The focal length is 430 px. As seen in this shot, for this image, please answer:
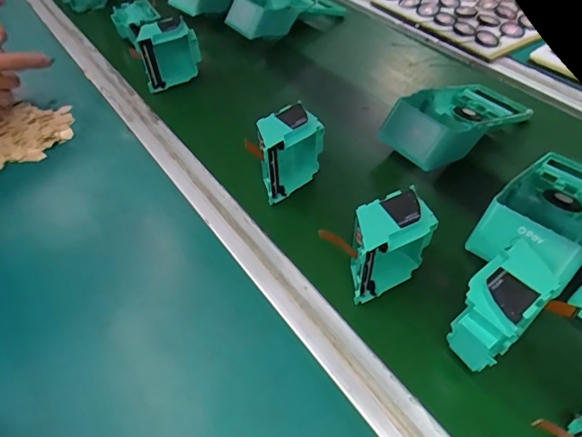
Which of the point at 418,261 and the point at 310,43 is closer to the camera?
the point at 418,261

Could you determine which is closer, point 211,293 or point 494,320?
point 494,320

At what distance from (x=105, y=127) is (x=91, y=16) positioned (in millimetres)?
414

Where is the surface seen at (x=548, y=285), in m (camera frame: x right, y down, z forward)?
(0.168, 0.043, 0.283)

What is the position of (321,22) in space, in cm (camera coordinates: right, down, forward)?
(4.9, -31.2, 69.2)

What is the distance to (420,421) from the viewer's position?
0.297 meters

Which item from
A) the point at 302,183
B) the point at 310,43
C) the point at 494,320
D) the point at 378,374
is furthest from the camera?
the point at 310,43

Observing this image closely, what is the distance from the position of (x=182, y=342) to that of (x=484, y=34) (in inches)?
22.61

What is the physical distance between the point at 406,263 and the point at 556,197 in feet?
0.532

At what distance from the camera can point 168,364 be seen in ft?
1.269

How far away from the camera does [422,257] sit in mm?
376

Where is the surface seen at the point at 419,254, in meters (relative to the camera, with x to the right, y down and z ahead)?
(0.109, 0.030, 0.370)

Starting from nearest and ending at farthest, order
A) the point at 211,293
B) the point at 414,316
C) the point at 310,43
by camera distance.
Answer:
1. the point at 414,316
2. the point at 211,293
3. the point at 310,43

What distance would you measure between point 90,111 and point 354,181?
0.369 meters

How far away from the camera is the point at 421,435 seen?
0.954ft

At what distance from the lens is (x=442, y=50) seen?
2.084ft

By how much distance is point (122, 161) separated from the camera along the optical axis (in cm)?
49.4

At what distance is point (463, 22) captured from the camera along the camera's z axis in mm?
636

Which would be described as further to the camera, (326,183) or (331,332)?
(326,183)

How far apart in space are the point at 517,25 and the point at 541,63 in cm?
9.3

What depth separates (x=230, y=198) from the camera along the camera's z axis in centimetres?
44.5

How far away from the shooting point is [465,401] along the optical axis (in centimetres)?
32.2

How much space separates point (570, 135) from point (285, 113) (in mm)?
338
